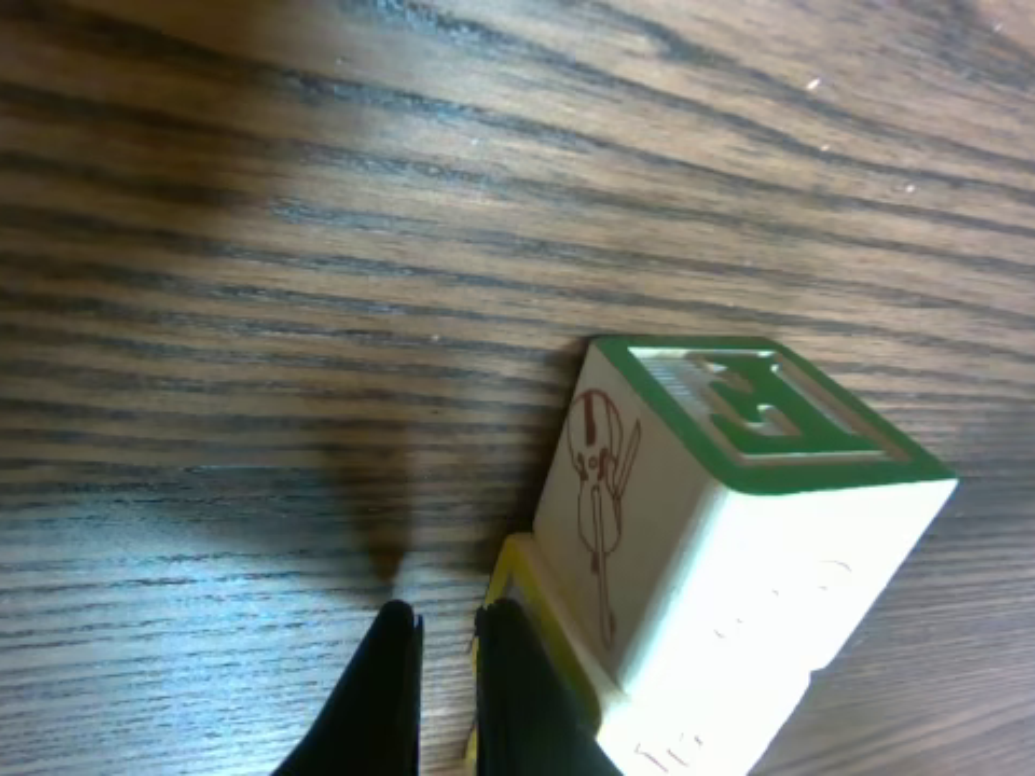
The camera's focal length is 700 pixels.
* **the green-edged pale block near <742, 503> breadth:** 39 millimetres
